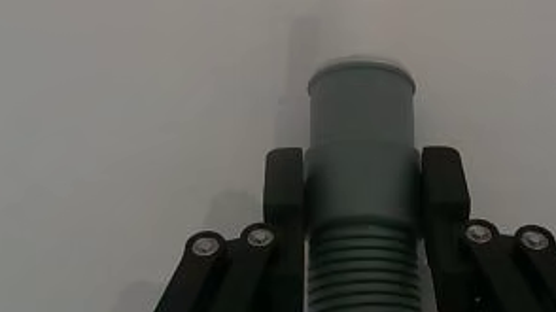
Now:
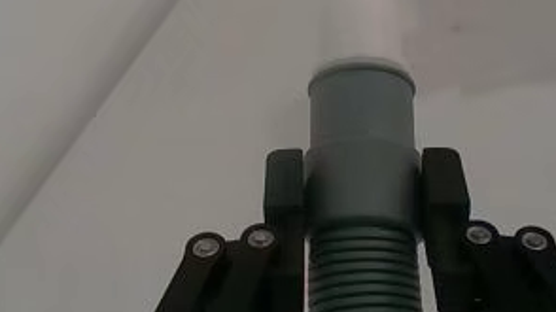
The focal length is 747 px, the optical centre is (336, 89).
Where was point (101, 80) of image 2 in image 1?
out of view
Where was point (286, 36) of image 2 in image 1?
out of view
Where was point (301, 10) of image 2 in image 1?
out of view
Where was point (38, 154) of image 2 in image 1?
out of view
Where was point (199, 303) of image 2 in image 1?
on the gripper
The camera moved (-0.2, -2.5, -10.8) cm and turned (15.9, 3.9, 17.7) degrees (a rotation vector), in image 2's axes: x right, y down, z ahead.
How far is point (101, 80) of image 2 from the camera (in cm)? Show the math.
Same point in image 1: out of view, so can't triangulate
Estimated depth ~ 38.5 cm
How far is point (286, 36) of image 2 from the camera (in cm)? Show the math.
Same point in image 1: out of view, so can't triangulate
Estimated depth ~ 37.5 cm
